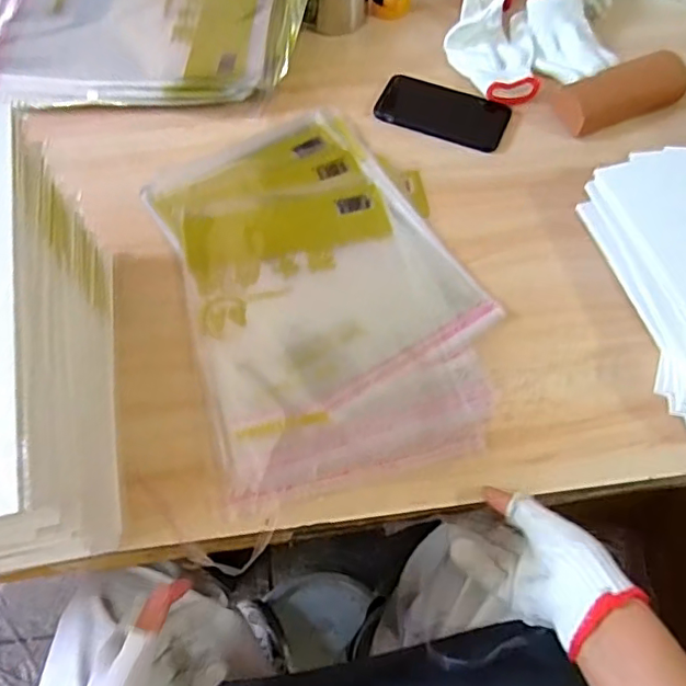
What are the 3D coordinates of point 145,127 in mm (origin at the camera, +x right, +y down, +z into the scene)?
(-220, -240, 689)

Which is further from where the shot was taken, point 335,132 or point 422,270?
point 335,132

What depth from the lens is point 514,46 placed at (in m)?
0.754

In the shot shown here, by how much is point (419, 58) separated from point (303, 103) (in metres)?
0.168

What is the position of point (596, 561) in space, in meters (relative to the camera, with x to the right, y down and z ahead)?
(0.175, 0.150, 0.420)

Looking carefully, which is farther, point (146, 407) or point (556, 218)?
point (556, 218)

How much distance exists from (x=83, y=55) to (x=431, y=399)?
56.4 centimetres

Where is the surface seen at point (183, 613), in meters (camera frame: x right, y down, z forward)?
(-0.126, 0.214, 0.484)

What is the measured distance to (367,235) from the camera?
0.636 m

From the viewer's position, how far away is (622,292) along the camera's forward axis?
0.603m

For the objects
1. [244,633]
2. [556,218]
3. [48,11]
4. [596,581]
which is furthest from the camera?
[48,11]

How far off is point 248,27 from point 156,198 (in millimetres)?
246

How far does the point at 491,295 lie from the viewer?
59.8cm

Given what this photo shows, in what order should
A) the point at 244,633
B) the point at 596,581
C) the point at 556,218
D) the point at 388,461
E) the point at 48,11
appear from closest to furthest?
the point at 596,581, the point at 388,461, the point at 244,633, the point at 556,218, the point at 48,11

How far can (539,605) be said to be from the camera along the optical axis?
0.444m

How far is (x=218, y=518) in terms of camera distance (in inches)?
19.44

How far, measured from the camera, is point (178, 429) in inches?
20.74

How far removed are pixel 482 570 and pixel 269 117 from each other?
0.534 meters

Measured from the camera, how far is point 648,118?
2.319 ft

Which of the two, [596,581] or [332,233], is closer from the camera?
[596,581]

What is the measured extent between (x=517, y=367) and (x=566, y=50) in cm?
42.8

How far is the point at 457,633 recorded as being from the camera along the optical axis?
55.6 cm

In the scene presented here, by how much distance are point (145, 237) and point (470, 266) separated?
0.331 meters
